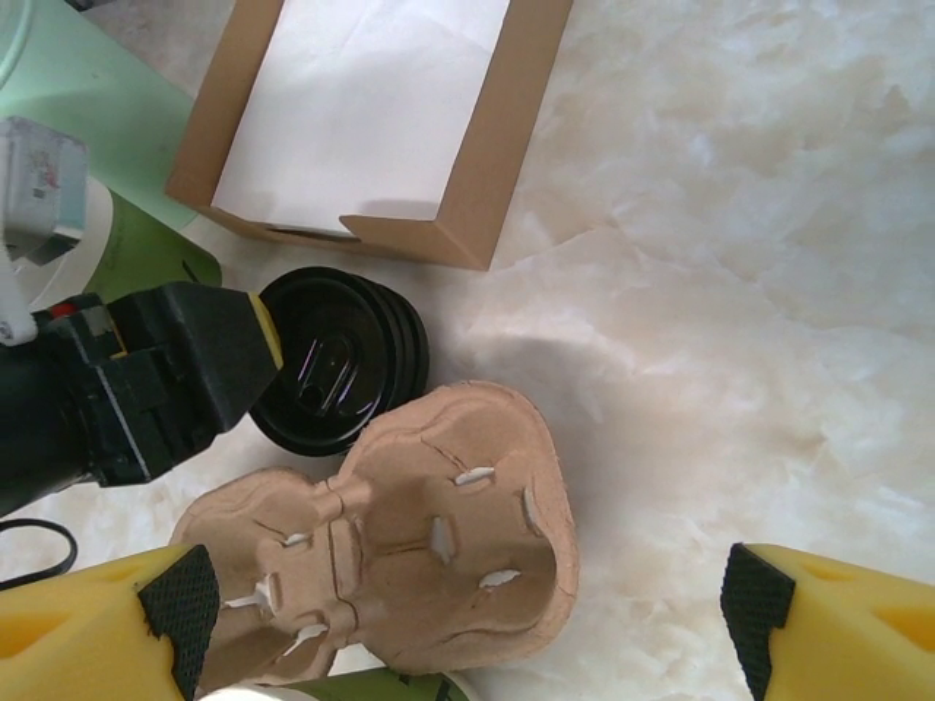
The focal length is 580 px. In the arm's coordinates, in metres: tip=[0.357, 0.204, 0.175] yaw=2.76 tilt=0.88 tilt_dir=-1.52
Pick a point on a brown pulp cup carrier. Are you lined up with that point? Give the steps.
Brown pulp cup carrier: pixel (430, 555)
Going straight down, the gripper lands at: (651, 558)
Gap right in the image: about -0.101 m
Gap up in the image: about 0.002 m
Image right, in the arm's axes = (cos(yaw), sin(yaw)) = (cos(2.76), sin(2.76)) = (-0.928, 0.372)
Image up, in the arm's axes = (-sin(yaw), cos(yaw)) = (-0.372, -0.928)
Move = gap right * image right + gap up * image up = -0.101 * (-0.928, 0.372) + 0.002 * (-0.372, -0.928) = (0.093, -0.039) m
Goal = tip + move = (0.357, 0.204) + (0.093, -0.039) = (0.450, 0.165) m
Length of the move = sqrt(0.093^2 + (-0.039)^2) = 0.101 m
Lined up (within 0.02 m)? 0.101 >= 0.02, so no
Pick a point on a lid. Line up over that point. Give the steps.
Lid: pixel (339, 329)
Going straight down, the gripper lands at: (651, 558)
Gap right in the image: about -0.139 m
Gap up in the image: about 0.112 m
Image right, in the arm's axes = (cos(yaw), sin(yaw)) = (cos(2.76), sin(2.76)) = (-0.928, 0.372)
Image up, in the arm's axes = (-sin(yaw), cos(yaw)) = (-0.372, -0.928)
Move = gap right * image right + gap up * image up = -0.139 * (-0.928, 0.372) + 0.112 * (-0.372, -0.928) = (0.087, -0.156) m
Goal = tip + move = (0.357, 0.204) + (0.087, -0.156) = (0.444, 0.048) m
Length of the move = sqrt(0.087^2 + (-0.156)^2) = 0.179 m
Lined up before moving (within 0.02 m)? 0.179 >= 0.02, so no
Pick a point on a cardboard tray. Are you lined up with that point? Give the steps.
Cardboard tray: pixel (459, 240)
Going straight down, the gripper lands at: (651, 558)
Gap right in the image: about -0.066 m
Gap up in the image: about 0.143 m
Image right, in the arm's axes = (cos(yaw), sin(yaw)) = (cos(2.76), sin(2.76)) = (-0.928, 0.372)
Image up, in the arm's axes = (-sin(yaw), cos(yaw)) = (-0.372, -0.928)
Move = gap right * image right + gap up * image up = -0.066 * (-0.928, 0.372) + 0.143 * (-0.372, -0.928) = (0.008, -0.157) m
Goal = tip + move = (0.357, 0.204) + (0.008, -0.157) = (0.365, 0.047) m
Length of the move = sqrt(0.008^2 + (-0.157)^2) = 0.157 m
Lined up (within 0.02 m)? 0.157 >= 0.02, so no
